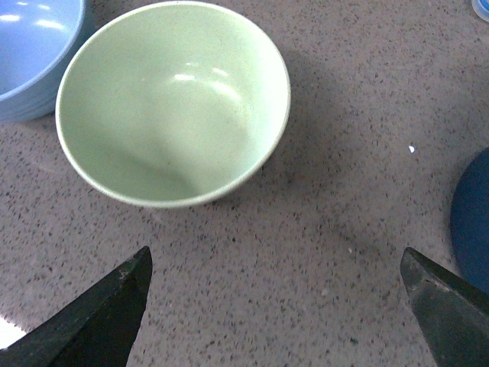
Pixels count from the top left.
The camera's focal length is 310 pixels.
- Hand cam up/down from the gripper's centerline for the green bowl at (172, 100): Up
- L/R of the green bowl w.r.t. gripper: Left
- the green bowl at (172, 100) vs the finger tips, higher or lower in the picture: Higher
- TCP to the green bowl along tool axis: 6 in
